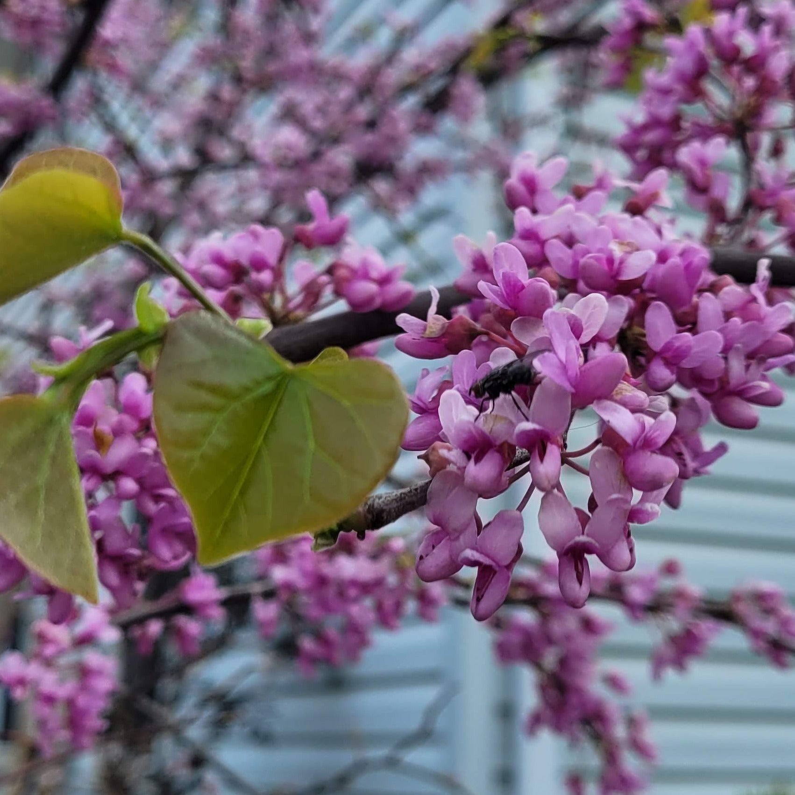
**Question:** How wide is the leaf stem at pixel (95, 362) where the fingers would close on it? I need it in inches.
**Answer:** 0.1 inches

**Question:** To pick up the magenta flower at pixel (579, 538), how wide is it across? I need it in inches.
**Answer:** 0.3 inches

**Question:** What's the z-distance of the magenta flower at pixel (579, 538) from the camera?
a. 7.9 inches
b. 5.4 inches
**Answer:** b. 5.4 inches

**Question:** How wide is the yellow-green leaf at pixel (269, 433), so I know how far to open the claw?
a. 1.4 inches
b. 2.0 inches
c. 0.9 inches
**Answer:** c. 0.9 inches

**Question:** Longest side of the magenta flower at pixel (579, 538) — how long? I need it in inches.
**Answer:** 0.5 inches

